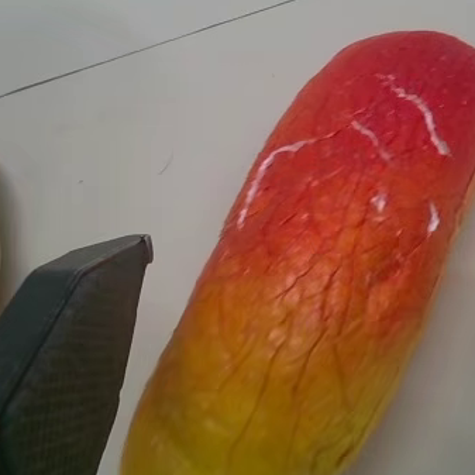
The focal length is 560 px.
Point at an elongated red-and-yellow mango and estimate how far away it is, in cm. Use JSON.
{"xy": [316, 281], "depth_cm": 9.5}
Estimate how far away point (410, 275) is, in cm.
9.9
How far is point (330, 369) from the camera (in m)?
0.091
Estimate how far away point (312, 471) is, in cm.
9.2
